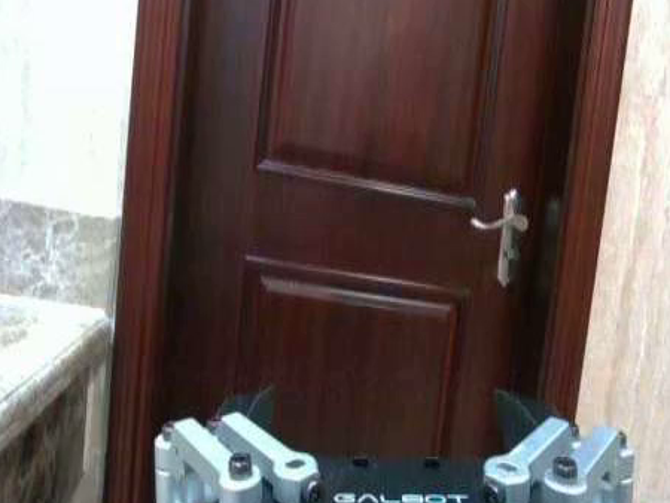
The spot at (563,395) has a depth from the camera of 34.6 inches.
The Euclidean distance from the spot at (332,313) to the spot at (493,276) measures 13.2 inches.
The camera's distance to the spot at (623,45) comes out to 32.8 inches.
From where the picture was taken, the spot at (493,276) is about 38.4 inches away.
